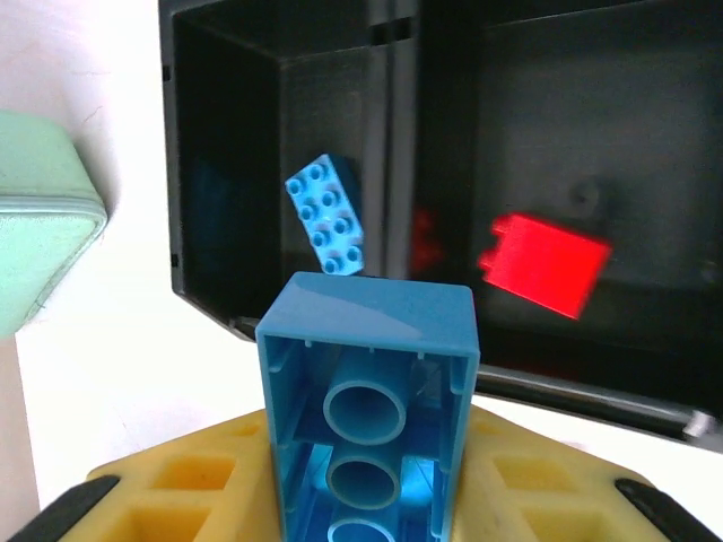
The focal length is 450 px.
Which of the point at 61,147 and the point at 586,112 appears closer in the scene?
the point at 586,112

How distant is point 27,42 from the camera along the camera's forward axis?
0.402m

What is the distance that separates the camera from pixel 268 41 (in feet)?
0.775

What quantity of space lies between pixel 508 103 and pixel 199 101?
15.1 cm

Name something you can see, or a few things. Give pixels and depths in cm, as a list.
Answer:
- black bin [227,148]: 24.1 cm

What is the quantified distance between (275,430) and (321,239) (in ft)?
0.578

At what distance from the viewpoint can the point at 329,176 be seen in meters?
0.237

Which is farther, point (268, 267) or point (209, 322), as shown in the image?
point (209, 322)

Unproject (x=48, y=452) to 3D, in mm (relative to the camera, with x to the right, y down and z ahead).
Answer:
(-352, 205, 496)

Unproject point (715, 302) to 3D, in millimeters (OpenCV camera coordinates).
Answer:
(144, 13, 177)

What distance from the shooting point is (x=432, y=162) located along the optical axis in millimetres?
168

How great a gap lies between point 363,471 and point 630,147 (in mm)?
175

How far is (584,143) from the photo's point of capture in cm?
19.3

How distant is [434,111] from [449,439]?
0.126 metres

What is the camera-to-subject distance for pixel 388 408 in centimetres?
7.9

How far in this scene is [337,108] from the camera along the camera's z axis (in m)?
0.250

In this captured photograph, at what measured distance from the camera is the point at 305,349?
0.081 metres

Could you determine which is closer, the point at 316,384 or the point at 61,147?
the point at 316,384
